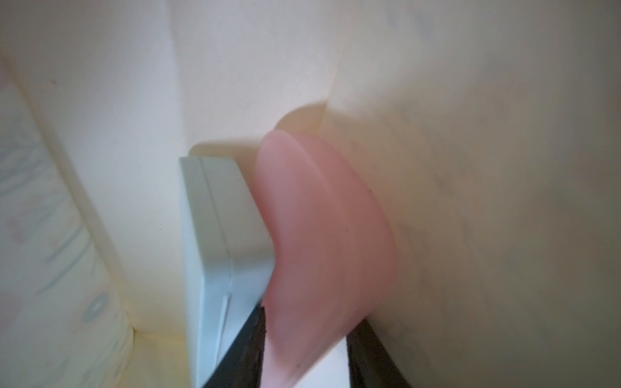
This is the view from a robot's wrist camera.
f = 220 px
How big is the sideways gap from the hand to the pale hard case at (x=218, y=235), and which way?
0.033 metres to the left, approximately.
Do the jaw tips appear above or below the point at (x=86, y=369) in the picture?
The jaw tips appear above the point at (x=86, y=369) in the picture.
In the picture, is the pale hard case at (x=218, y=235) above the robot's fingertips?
Yes.
